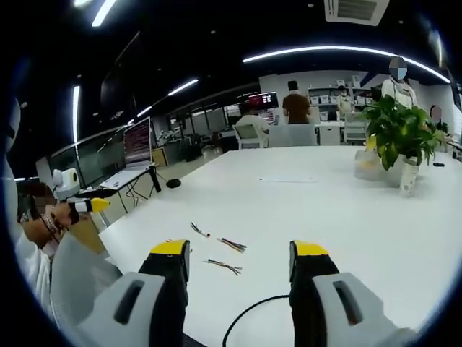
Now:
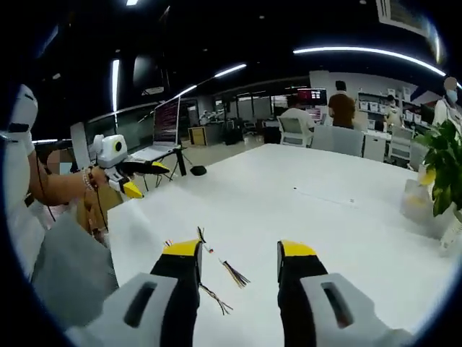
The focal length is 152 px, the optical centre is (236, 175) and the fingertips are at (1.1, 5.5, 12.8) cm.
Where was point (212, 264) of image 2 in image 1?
[211, 244]
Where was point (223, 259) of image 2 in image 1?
[221, 237]
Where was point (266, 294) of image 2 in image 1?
[265, 256]
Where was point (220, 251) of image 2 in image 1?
[216, 233]
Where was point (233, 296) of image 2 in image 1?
[238, 260]
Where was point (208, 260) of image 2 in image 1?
[208, 242]
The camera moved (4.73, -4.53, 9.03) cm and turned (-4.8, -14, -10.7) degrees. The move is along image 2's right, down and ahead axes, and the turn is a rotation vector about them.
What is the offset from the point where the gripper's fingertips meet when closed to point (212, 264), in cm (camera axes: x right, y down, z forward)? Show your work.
Match in image 1: (211, 244)
Lens distortion: too large to triangulate
Estimated depth ≈ 26.3 cm
Right of the camera ≈ -4.7 cm
Down from the camera ≈ 17.9 cm
From the fingertips = (right, down, depth) - fingertips = (-4.7, 17.9, 26.3) - (1.1, 5.5, 12.8) = (-5.8, 12.4, 13.5) cm
Between the fingers? no
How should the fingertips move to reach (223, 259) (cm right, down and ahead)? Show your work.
Match in image 1: (221, 237)
Lens distortion: too large to triangulate
Estimated depth ≈ 27.3 cm
Right of the camera ≈ -2.5 cm
Down from the camera ≈ 17.1 cm
From the fingertips = (right, down, depth) - fingertips = (-2.5, 17.1, 27.3) - (1.1, 5.5, 12.8) = (-3.6, 11.6, 14.5) cm
Between the fingers? no
